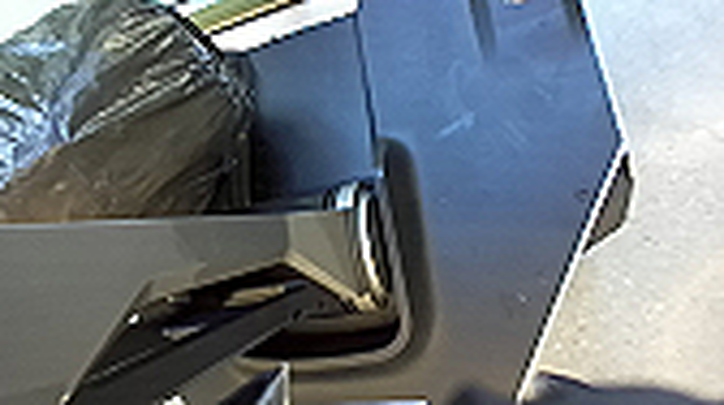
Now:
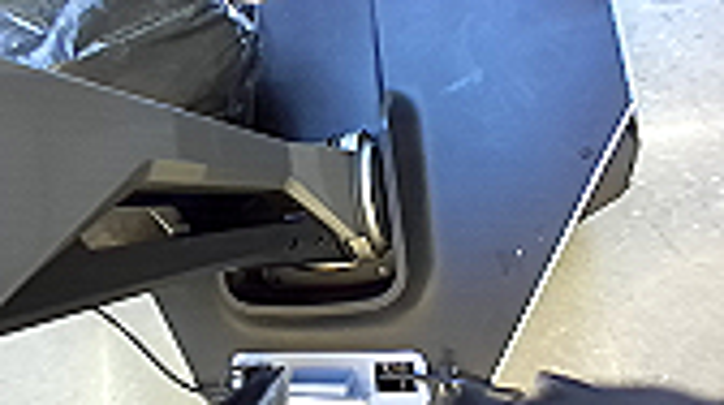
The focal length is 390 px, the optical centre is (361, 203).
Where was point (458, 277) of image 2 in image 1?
[463, 324]
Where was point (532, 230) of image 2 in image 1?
[533, 273]
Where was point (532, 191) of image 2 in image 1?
[530, 235]
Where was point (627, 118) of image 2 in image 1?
[618, 160]
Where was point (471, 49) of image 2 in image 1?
[461, 94]
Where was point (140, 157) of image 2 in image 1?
[141, 280]
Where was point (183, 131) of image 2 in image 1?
[181, 238]
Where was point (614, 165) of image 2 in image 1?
[610, 204]
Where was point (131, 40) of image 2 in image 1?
[125, 118]
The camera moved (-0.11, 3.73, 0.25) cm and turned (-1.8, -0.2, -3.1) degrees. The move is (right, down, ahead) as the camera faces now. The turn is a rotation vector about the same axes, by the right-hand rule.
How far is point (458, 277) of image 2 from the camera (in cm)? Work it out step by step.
Match in image 1: (463, 324)
Lens distortion: small
Without the rotation = (463, 324) rotated by (1.8, 0.2, 3.1) degrees = (457, 316)
Parallax in y = 316 - 277 = 39 px
Pixels from centre = 316 - 203 = 113 px
Depth = (focal length * move down - pixels from centre * move ahead) / parallax = (390 * 3.73 - 113 * 0.25) / 39 = (1454.7 - 28.25) / 39 = 1426.45 / 39 = 36.6 cm
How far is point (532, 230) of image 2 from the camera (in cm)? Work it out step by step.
Match in image 1: (533, 273)
Lens distortion: small
Without the rotation = (533, 273) rotated by (1.8, 0.2, 3.1) degrees = (530, 270)
Parallax in y = 270 - 230 = 40 px
Pixels from centre = 270 - 203 = 67 px
Depth = (focal length * move down - pixels from centre * move ahead) / parallax = (390 * 3.73 - 67 * 0.25) / 40 = (1454.7 - 16.75) / 40 = 1437.95 / 40 = 35.9 cm
